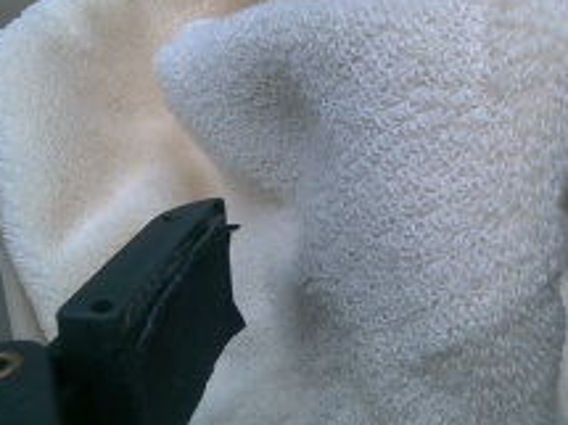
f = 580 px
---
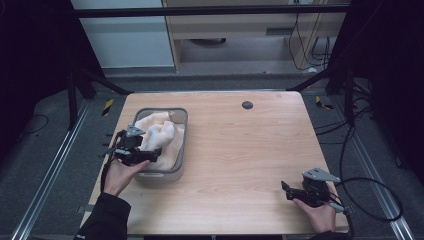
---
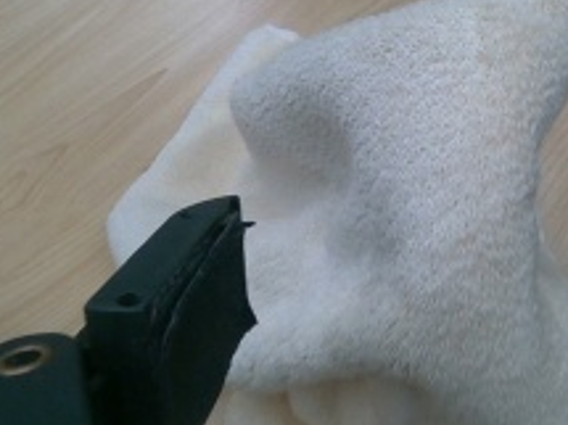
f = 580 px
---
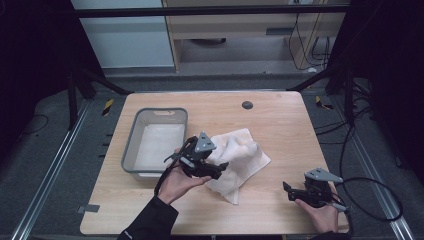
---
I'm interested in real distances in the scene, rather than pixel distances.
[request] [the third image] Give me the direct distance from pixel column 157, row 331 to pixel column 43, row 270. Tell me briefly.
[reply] About 0.245 m apart.
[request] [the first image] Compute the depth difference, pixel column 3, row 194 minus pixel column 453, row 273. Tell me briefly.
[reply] Close to 0.085 m.
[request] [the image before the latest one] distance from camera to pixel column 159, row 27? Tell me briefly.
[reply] 0.380 m, roughly.
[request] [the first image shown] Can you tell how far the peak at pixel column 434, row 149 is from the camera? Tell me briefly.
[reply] Depth: 0.090 m.
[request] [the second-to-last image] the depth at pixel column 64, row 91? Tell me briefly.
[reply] Roughly 0.362 m from the viewpoint.
